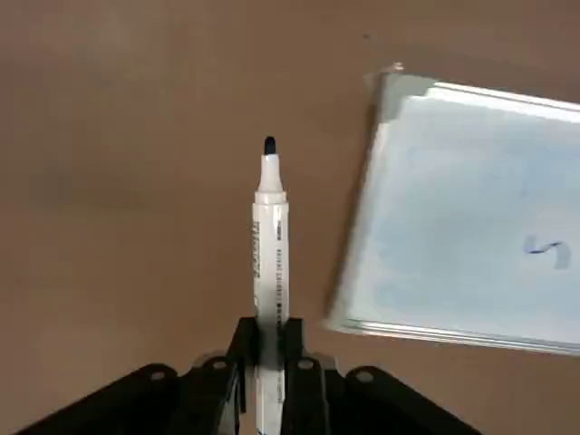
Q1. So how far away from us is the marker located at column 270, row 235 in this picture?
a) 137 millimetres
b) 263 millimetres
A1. a

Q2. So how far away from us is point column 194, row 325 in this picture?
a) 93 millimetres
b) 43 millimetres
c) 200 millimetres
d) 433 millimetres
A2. d

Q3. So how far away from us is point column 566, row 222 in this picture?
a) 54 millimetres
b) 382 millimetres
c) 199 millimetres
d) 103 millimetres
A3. b

